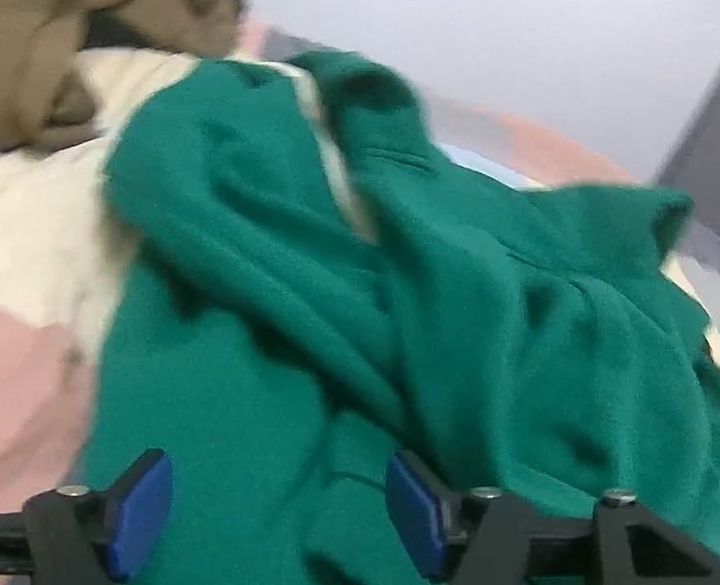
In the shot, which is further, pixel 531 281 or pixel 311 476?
pixel 531 281

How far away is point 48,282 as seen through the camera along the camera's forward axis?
11.40 inches

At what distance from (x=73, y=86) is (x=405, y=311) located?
28.3 cm

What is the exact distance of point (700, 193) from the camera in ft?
5.348

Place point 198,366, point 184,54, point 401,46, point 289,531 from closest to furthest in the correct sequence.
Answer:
1. point 289,531
2. point 198,366
3. point 184,54
4. point 401,46

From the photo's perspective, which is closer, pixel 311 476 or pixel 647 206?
pixel 311 476

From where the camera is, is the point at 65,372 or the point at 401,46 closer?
the point at 65,372

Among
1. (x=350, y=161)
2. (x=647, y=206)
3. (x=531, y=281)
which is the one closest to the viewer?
(x=531, y=281)

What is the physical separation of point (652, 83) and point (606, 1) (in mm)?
308

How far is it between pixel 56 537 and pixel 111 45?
1.877 feet

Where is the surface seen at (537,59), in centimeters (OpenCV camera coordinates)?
(53.6, -68.3, 165.8)

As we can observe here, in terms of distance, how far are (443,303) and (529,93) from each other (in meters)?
1.643

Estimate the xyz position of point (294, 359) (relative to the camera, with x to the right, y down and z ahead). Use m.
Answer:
(-0.030, 0.031, 0.280)

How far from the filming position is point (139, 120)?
0.331 meters

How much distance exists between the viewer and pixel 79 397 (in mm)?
242

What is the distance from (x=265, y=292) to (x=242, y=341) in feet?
0.079

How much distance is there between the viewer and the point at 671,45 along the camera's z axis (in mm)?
1594

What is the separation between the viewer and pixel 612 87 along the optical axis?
5.554ft

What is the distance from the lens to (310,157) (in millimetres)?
379

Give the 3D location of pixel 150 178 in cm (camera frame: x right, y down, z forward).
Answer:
(-10.6, -5.9, 29.5)

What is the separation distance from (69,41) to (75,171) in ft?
0.394

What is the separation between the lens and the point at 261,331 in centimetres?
28.0

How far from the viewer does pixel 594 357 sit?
0.909 feet
